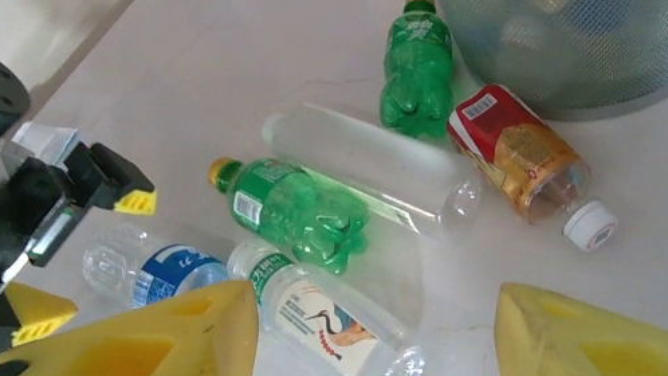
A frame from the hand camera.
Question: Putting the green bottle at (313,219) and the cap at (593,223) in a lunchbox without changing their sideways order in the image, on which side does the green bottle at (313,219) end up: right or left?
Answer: left

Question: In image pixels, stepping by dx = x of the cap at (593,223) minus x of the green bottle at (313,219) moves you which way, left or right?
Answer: right

